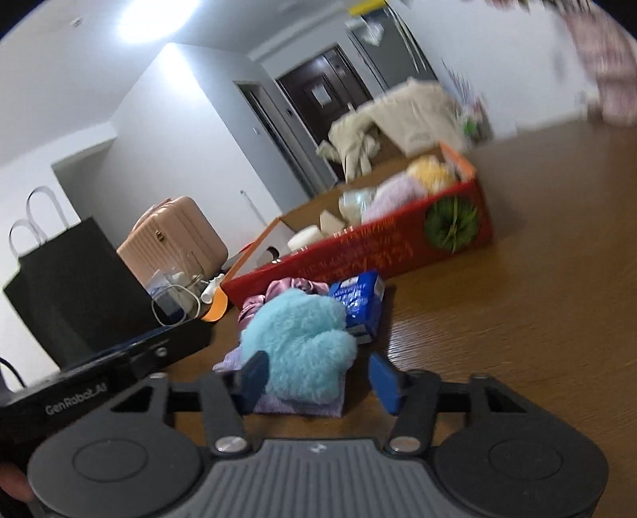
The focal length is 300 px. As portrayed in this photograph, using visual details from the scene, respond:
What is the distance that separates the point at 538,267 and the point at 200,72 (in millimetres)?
3354

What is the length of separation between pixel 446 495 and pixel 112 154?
4165mm

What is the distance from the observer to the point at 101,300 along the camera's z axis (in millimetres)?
444

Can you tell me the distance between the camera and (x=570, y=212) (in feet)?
0.697

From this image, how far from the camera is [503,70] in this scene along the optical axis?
840 millimetres

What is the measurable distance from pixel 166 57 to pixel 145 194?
1674 millimetres

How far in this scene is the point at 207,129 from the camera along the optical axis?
2474mm

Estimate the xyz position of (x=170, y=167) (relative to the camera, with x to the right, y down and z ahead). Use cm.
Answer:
(-164.6, -132.2, 277.4)

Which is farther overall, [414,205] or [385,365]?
[414,205]

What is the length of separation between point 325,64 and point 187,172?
9.100ft

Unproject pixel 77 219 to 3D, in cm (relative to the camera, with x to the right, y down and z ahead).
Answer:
(-237.4, -66.7, 211.0)

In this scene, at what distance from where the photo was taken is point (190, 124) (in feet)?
8.066

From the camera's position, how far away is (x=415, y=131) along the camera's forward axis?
0.940 m

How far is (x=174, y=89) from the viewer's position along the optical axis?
2.243 m

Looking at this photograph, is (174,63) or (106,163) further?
(106,163)

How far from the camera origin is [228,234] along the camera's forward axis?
3134mm

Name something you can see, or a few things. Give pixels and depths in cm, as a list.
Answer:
- black paper bag [68,290]: 37.2 cm
- blue packet [358,303]: 25.3 cm
- pink case [175,239]: 62.7 cm
- plush [302,342]: 19.8 cm

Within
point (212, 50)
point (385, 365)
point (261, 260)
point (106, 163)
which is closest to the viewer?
point (385, 365)
